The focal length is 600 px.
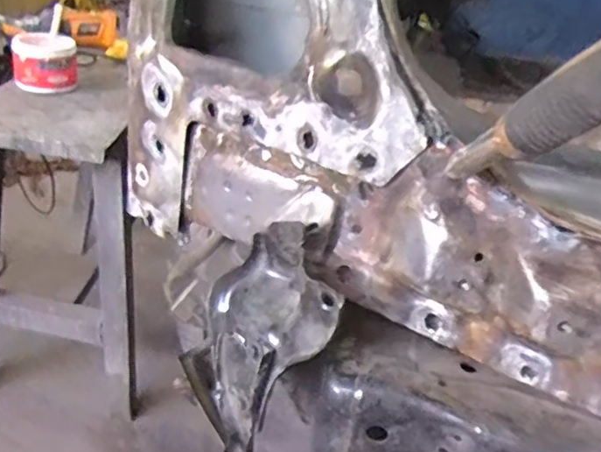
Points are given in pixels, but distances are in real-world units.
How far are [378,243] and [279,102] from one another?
0.376ft

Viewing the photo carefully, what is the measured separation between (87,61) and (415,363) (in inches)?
37.99

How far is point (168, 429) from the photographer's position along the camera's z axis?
1.190 m

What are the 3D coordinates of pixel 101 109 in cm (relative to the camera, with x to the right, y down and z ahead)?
(-34.5, -20.0, 103.9)

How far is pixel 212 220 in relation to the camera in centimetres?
48.9

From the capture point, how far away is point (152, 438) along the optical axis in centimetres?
116.8

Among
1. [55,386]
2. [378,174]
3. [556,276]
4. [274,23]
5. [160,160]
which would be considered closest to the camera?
[556,276]

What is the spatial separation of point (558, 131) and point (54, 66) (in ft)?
3.169

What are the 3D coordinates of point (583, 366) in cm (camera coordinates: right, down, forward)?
(15.7, 7.8, 34.2)

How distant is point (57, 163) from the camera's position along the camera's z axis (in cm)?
200.9

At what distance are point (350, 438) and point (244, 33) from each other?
0.358 metres

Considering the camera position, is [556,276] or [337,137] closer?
[556,276]

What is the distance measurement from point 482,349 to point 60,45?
0.972 metres

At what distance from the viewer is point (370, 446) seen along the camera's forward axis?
0.400m

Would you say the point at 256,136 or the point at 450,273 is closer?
the point at 450,273

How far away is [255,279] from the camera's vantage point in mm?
421

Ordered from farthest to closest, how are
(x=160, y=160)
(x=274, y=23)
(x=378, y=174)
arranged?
1. (x=274, y=23)
2. (x=160, y=160)
3. (x=378, y=174)

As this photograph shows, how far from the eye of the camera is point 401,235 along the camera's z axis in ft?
1.223

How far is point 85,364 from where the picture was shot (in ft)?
4.239

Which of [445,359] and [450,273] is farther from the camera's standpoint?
[445,359]

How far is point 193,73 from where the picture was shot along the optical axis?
0.442 m

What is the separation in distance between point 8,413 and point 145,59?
3.110 feet

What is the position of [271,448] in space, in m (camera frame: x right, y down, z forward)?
(-0.058, 0.443, 1.173)
